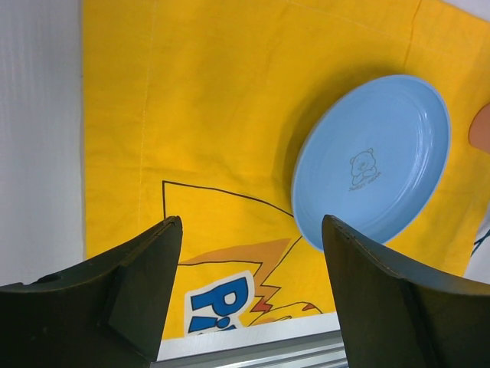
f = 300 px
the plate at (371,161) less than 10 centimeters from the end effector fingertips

no

